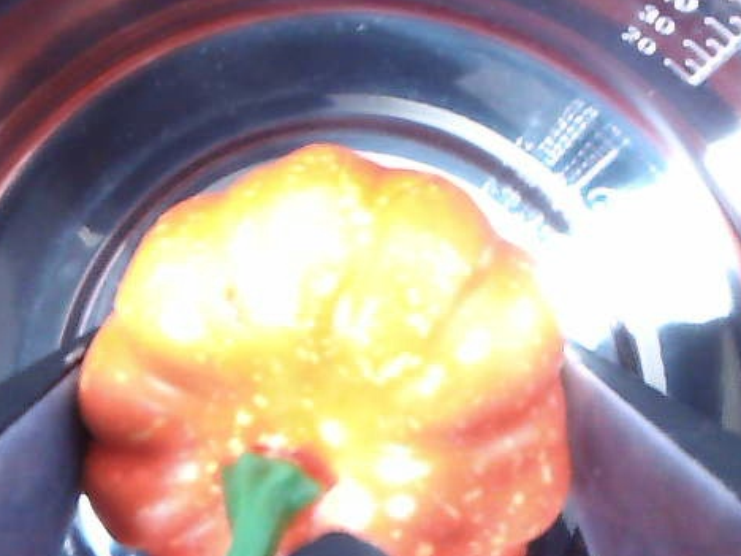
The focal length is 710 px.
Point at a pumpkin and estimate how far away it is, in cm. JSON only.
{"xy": [322, 379], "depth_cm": 9.1}
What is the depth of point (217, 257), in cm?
9.6
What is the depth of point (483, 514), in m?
0.092
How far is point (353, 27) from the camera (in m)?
0.169
